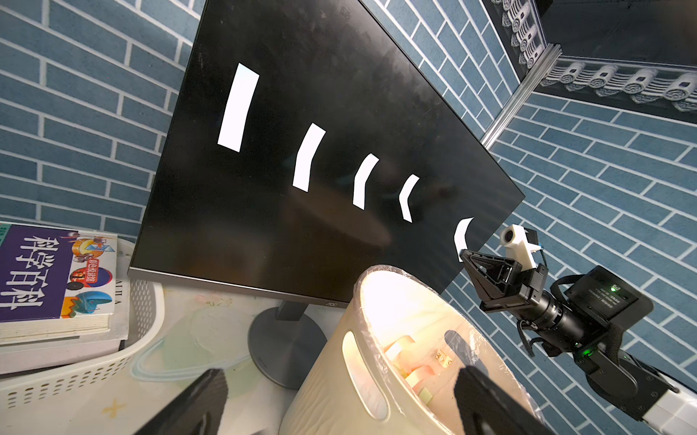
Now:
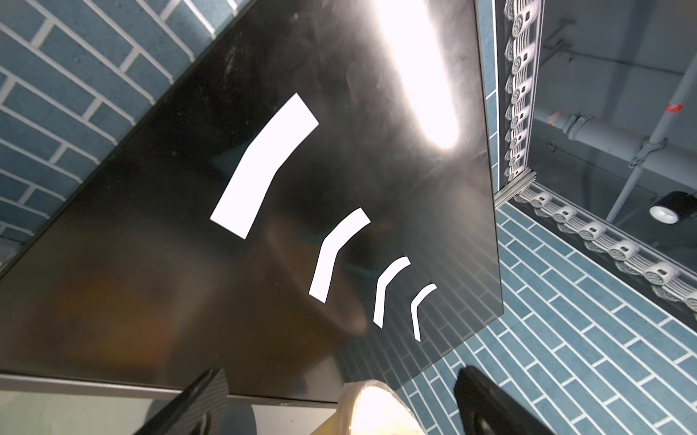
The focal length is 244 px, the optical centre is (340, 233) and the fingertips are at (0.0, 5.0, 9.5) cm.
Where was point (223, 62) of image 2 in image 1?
[198, 63]
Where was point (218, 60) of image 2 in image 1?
[196, 63]
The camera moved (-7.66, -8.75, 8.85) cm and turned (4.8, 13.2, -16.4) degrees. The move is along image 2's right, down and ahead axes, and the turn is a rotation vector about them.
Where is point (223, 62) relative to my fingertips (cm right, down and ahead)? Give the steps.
In image 1: (198, 63)
Lens distortion: small, but non-square pixels can throw off triangulation
Depth by eye ≈ 10.5 cm
Right of the camera ≈ -5.0 cm
Down from the camera ≈ -6.9 cm
From the fingertips = (right, down, depth) − fingertips = (-5.0, -6.9, 10.5) − (0.0, 5.0, 9.5) = (-5.0, -11.9, 1.0) cm
Between the fingers? no
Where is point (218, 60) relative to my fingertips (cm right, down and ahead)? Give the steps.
In image 1: (196, 63)
Lens distortion: small, but non-square pixels can throw off triangulation
Depth by eye ≈ 10.5 cm
Right of the camera ≈ -5.2 cm
Down from the camera ≈ -7.0 cm
From the fingertips = (right, down, depth) − fingertips = (-5.2, -7.0, 10.5) − (0.0, 5.0, 9.5) = (-5.2, -12.0, 1.0) cm
Between the fingers? no
